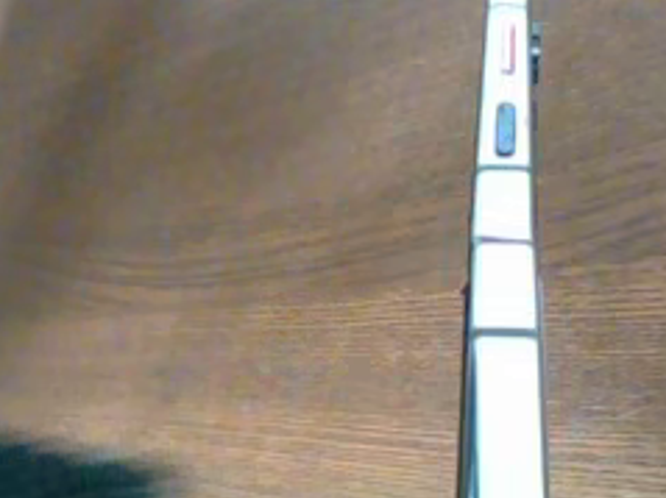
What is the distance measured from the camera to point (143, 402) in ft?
1.52

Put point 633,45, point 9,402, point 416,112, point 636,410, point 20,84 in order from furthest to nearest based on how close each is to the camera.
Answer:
point 20,84, point 9,402, point 416,112, point 633,45, point 636,410

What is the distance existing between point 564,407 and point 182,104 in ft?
1.12

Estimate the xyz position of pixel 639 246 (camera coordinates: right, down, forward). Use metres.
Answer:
(0.093, -0.001, 0.265)

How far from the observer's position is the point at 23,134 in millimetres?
726

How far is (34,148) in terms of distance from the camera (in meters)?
0.70

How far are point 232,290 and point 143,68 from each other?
22.2 centimetres

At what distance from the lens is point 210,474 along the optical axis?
0.40 m

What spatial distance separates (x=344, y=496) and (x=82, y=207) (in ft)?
1.10

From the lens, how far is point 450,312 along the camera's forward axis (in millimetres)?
320

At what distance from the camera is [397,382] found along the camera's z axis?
1.075 ft

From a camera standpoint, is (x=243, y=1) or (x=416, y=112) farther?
(x=243, y=1)

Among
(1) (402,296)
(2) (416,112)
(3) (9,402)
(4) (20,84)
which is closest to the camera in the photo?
(1) (402,296)

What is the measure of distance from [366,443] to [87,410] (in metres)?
0.22

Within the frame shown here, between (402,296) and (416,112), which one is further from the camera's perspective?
(416,112)

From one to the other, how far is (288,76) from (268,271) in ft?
0.34

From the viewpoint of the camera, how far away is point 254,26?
0.51 meters

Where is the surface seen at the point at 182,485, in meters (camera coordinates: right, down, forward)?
(-0.065, 0.105, 0.412)

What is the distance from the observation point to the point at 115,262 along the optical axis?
53.7 cm

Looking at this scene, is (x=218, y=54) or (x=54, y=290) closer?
(x=218, y=54)

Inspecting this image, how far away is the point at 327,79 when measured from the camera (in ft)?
1.43

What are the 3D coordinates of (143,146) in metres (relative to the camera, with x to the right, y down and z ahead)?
(-0.105, -0.058, 0.565)

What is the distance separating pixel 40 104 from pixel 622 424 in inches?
22.68
